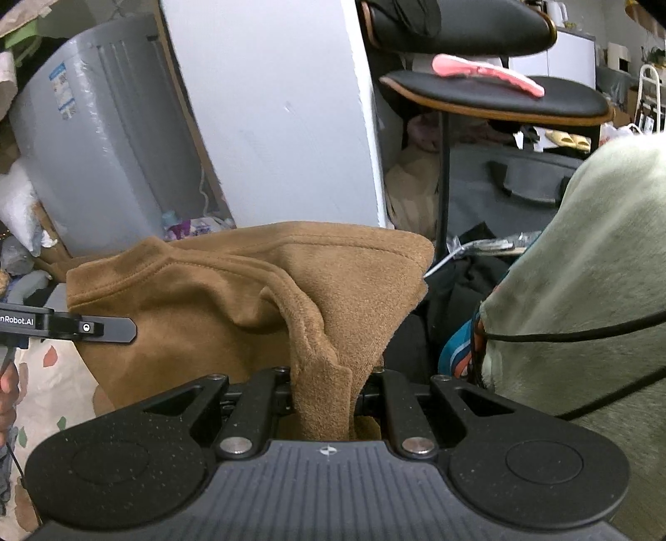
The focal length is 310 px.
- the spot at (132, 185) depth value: 62.1 cm.
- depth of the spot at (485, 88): 39.6 cm.
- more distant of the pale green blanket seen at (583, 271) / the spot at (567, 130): The spot at (567, 130).
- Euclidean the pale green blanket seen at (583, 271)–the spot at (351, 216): 38.0 cm.
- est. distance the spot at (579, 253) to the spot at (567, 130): 50.4 cm.
